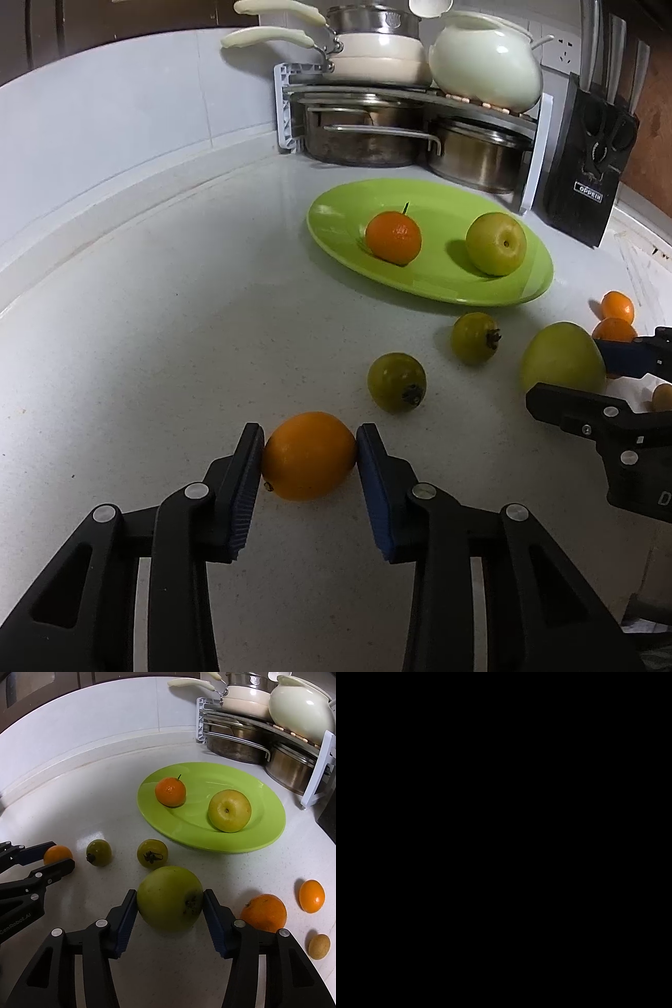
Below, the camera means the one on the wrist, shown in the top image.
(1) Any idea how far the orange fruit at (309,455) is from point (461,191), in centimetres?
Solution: My estimate is 33.4 centimeters.
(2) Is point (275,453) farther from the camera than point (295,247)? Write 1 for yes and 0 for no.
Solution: 0
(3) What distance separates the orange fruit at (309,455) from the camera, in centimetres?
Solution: 10.2 centimeters.
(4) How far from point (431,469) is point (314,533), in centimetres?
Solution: I'd say 5.8 centimeters.
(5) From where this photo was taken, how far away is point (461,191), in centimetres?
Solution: About 31.6 centimeters.
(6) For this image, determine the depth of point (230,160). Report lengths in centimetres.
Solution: The depth is 41.1 centimeters.
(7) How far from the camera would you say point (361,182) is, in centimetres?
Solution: Somewhere near 31.7 centimeters.
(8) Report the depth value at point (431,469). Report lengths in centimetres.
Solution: 13.0 centimeters from the camera.
